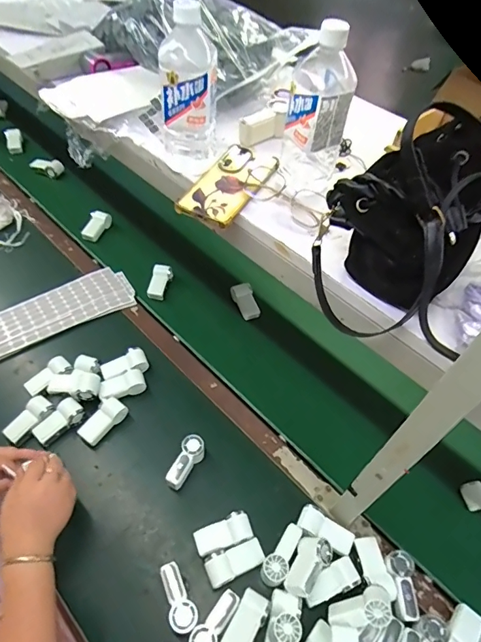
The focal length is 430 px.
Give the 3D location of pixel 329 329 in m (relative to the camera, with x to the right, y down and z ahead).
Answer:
(0.219, 0.022, 1.066)

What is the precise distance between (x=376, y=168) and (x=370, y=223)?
55mm

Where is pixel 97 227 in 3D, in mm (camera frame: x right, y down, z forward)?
(-414, -270, 1257)

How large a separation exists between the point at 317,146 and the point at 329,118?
3.5 centimetres

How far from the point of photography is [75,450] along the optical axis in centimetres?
85.0

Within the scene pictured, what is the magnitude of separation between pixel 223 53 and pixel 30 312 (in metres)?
0.707

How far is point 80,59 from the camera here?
0.788 meters

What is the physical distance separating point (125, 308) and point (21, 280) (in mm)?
317

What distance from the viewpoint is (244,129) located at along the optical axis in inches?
25.55

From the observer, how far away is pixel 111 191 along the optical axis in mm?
1317

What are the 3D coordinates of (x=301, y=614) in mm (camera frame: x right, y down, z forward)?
(94, 452, 669)

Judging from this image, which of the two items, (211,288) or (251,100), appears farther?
(211,288)

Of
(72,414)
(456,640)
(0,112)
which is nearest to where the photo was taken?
(456,640)

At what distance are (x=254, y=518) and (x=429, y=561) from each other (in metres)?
0.478

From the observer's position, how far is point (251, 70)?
0.705m

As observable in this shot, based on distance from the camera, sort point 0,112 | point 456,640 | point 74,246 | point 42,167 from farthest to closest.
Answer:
point 0,112 → point 42,167 → point 74,246 → point 456,640

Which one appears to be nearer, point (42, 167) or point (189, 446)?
point (189, 446)

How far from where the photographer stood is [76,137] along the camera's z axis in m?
0.746

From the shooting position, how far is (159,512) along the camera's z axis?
2.557ft

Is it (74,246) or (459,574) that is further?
(74,246)

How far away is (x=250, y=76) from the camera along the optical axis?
27.77 inches

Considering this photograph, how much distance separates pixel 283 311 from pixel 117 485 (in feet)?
1.834

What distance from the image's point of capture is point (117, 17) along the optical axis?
0.760 metres
